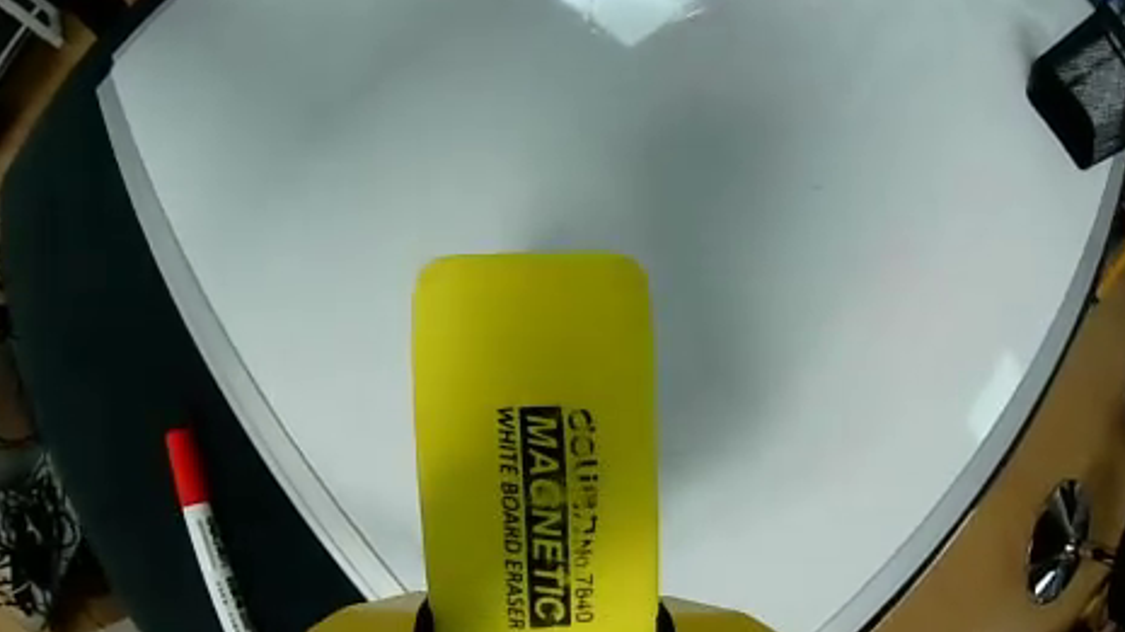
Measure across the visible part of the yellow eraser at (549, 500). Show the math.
True span ≈ 4.3 cm
Edges: (422, 504), (656, 497)
Span in pixels = √((656 − 422)² + (504 − 497)²) = 234 px
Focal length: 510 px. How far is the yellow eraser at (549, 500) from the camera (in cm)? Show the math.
Depth = focal length × true span ÷ span in pixels = 510 × 4.3 ÷ 234 = 9.4 cm
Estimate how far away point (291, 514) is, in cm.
20.1
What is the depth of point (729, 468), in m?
0.188
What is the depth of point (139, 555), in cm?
20.8
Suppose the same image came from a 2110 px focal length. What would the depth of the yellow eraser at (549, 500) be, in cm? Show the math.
Depth = focal length × true span ÷ span in pixels = 2110 × 4.3 ÷ 234 = 38.8 cm
